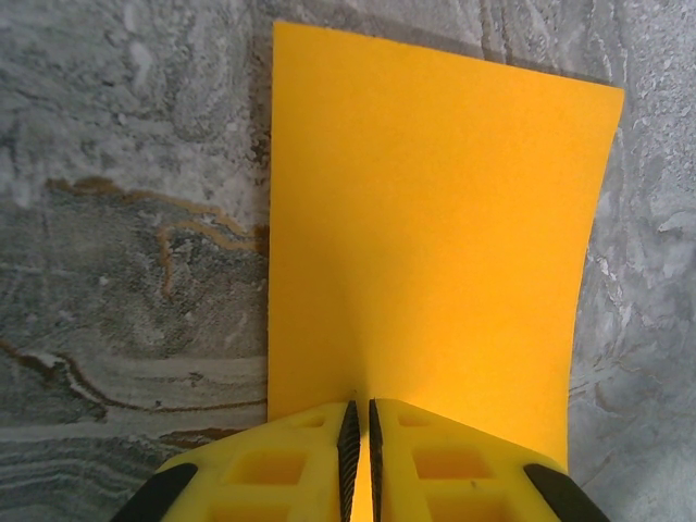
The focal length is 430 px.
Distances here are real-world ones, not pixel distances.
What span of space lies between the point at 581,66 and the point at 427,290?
68 mm

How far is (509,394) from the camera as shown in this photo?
0.406 feet

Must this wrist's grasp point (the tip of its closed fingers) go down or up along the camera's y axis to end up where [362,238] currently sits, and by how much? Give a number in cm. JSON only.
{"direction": "up", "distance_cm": 3.9}

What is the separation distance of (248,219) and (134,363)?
0.028 m

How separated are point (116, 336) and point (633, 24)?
141 millimetres

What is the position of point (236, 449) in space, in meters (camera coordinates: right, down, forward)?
(-0.019, 0.030, 0.068)

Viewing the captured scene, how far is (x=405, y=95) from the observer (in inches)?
3.10

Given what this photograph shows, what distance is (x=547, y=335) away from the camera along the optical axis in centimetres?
12.7

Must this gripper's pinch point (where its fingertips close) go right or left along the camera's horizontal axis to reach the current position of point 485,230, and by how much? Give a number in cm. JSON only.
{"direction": "right", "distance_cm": 3.0}

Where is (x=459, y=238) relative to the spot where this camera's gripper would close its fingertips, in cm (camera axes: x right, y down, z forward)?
(2.3, -4.0, 0.3)

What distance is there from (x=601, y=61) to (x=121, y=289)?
0.400 ft

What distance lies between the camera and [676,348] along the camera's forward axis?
19.1cm

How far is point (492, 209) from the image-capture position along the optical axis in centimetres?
9.9

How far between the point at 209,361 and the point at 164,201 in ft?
0.091

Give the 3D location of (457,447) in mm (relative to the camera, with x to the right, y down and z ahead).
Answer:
(17, 30, 69)

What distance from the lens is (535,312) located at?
0.120 meters

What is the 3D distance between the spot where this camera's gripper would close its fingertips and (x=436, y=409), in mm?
25

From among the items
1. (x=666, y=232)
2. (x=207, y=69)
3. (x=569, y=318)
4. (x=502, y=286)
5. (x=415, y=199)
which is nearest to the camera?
(x=207, y=69)

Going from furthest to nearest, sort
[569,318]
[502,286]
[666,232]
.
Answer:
[666,232] > [569,318] > [502,286]

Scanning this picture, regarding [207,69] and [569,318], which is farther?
[569,318]

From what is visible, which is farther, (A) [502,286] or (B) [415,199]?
(A) [502,286]

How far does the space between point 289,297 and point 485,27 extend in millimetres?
66

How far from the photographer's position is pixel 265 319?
7.6 cm

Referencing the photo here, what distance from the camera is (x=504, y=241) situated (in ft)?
0.343

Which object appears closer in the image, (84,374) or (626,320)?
(84,374)

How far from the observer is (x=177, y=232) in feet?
0.209

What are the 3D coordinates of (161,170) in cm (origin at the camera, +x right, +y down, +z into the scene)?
(-2.7, -1.3, 6.0)
